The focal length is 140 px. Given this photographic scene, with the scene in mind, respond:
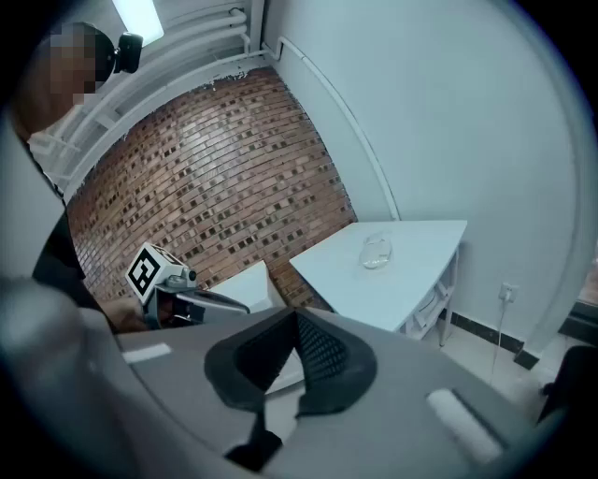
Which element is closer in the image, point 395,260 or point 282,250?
point 395,260

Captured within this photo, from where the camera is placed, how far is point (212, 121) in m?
0.828

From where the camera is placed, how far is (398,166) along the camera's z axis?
0.617 metres

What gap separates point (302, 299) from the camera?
1149mm

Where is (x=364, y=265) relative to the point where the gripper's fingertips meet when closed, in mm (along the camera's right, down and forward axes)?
(256, 46, 387)

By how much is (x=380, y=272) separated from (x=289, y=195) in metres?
0.835

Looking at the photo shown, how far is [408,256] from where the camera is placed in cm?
41.2

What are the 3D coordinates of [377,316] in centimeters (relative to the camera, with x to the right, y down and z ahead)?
(19.0, 18.8, 28.8)

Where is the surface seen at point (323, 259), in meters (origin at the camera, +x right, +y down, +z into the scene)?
(0.138, 0.113, 0.747)

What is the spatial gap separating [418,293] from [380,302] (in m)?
0.098

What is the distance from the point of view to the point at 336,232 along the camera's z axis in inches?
43.90

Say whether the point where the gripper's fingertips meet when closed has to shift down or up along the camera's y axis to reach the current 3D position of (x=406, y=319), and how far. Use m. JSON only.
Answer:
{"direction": "down", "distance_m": 0.129}

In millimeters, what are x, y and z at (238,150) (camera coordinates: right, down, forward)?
(-447, -666, 913)

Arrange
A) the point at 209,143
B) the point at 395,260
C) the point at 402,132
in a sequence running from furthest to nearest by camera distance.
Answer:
the point at 209,143, the point at 402,132, the point at 395,260

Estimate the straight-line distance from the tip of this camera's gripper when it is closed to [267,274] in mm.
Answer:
789

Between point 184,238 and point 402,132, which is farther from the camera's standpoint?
point 184,238

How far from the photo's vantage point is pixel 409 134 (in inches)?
18.18

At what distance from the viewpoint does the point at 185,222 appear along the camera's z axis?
34.32 inches

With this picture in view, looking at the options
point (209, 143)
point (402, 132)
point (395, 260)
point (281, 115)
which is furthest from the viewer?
point (281, 115)

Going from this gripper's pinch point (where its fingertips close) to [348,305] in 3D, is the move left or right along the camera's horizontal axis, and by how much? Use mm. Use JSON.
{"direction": "right", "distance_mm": 153}

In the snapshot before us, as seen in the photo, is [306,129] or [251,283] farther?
[306,129]

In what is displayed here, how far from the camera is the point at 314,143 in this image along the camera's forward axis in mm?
1049

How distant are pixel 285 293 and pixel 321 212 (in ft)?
2.360

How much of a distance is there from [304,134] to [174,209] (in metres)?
1.186

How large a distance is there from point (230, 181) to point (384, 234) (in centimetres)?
104.9

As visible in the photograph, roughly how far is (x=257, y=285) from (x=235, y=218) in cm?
53.3

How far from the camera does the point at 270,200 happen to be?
3.318 feet
